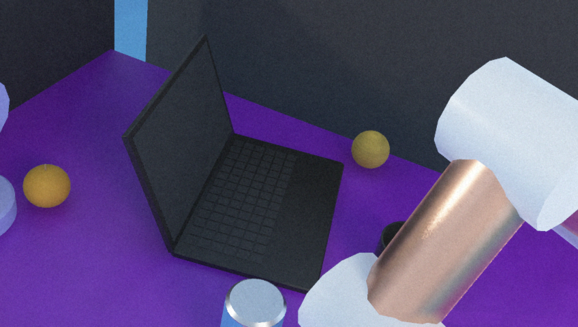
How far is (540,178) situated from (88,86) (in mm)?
891

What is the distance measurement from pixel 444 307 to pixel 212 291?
14.90 inches

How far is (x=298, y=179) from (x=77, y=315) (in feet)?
1.342

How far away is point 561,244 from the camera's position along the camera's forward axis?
99.8 centimetres

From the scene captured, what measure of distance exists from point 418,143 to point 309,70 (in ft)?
0.910

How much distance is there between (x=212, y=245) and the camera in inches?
32.89

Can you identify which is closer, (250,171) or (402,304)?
(402,304)

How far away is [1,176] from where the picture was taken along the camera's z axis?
0.835 metres

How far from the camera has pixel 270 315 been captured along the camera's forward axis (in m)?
0.625

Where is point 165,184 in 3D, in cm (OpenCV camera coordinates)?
(-16.5, 2.8, 80.1)

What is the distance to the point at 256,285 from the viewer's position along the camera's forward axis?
65.3 cm

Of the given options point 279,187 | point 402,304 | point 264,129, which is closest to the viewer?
point 402,304

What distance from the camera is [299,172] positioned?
1003 mm

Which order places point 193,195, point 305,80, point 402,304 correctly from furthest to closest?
point 305,80
point 193,195
point 402,304

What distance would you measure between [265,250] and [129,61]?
562 mm

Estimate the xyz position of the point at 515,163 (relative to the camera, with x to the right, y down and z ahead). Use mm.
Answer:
(165, 0, 437)

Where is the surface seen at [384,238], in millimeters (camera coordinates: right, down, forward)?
(134, 105, 848)

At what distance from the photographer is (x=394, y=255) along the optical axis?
50.0 centimetres

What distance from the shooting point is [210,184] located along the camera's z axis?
3.076 ft

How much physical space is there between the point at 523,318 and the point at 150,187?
549mm

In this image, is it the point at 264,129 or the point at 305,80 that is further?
the point at 305,80

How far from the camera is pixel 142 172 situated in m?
0.745

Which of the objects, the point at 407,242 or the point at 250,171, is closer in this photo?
the point at 407,242
